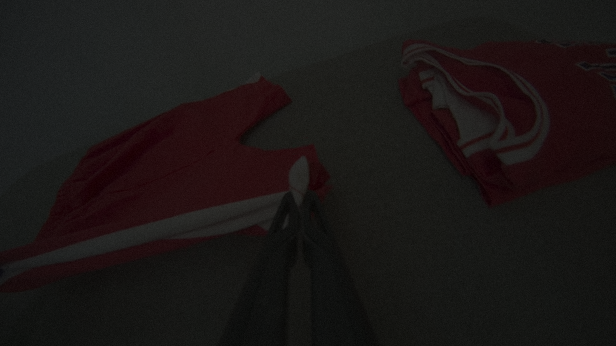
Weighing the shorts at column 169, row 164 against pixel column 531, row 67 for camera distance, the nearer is pixel column 531, row 67.
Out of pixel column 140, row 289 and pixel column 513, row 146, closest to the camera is pixel column 513, row 146.
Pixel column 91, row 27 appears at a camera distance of 45 cm.
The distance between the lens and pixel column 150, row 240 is 17 cm.
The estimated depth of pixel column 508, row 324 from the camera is 14 cm.
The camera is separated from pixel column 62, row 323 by 22 cm.
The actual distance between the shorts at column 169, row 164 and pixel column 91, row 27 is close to 44 cm.
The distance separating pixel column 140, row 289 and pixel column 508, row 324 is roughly 29 cm.
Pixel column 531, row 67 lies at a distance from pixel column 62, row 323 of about 50 cm.
